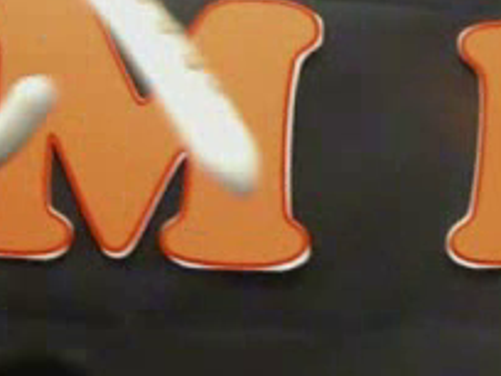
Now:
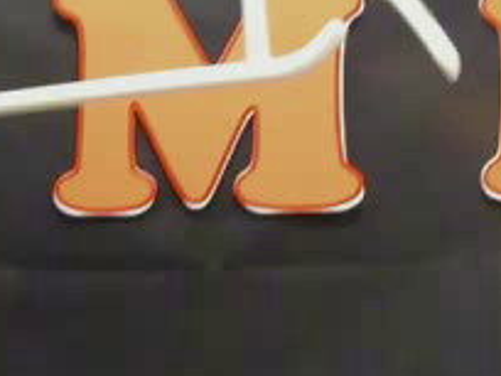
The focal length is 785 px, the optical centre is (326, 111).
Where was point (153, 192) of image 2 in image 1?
[68, 236]
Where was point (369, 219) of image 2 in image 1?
[314, 281]
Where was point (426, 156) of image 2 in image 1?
[382, 213]
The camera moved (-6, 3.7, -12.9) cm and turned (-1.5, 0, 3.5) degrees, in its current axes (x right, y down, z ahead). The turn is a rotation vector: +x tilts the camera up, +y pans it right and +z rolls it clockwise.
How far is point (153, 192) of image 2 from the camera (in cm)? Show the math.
Match in image 1: (68, 236)
Lens distortion: too large to triangulate
Depth ≈ 93.5 cm
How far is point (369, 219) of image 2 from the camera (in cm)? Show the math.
Match in image 1: (314, 281)
Lens distortion: too large to triangulate
Depth ≈ 95.8 cm
